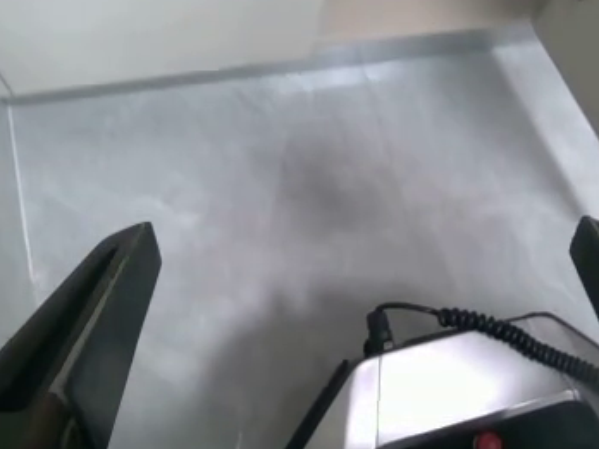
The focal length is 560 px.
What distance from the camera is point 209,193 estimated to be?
859 millimetres

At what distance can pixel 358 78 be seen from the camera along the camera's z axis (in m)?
0.960

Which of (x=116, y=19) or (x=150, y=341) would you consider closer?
(x=116, y=19)

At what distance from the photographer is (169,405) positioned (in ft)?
2.467

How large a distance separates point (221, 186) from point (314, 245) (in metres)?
0.166

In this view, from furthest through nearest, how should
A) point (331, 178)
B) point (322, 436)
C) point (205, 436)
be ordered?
point (331, 178) > point (205, 436) > point (322, 436)

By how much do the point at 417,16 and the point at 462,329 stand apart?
48.5 cm

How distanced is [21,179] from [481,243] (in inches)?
27.35

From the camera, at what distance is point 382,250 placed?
86.9 cm

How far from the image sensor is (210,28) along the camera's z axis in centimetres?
71.5

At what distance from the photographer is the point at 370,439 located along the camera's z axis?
0.531m

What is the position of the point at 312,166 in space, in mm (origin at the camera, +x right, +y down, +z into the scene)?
(21, -90, 900)

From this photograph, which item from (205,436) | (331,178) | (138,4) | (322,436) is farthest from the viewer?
(331,178)

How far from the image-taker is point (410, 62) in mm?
986

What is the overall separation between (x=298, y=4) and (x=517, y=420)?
21.54 inches

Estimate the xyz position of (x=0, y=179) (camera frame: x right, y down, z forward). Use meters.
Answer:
(-0.383, -0.056, 0.745)

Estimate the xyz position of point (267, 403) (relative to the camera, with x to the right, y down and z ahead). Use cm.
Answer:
(-4.4, 24.9, 76.9)

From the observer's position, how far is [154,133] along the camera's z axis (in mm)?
877

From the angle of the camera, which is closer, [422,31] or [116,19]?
[116,19]

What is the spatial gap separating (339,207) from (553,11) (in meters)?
0.445

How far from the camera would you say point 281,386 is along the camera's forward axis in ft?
2.556

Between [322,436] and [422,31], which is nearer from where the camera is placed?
[322,436]

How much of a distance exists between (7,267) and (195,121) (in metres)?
0.346
